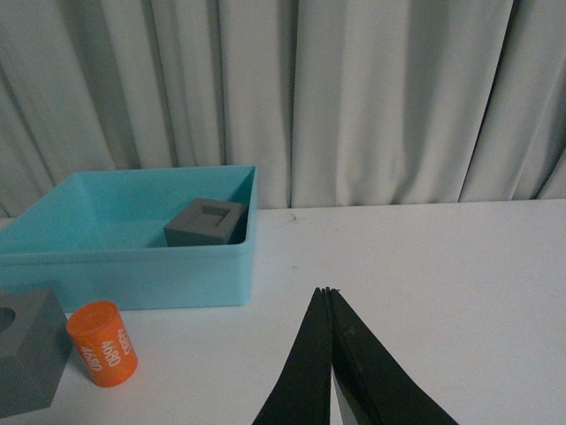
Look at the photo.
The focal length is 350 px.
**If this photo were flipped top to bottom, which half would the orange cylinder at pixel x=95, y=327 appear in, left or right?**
left

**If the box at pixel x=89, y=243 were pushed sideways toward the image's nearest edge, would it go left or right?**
left

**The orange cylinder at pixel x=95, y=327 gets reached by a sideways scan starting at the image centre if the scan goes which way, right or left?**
left

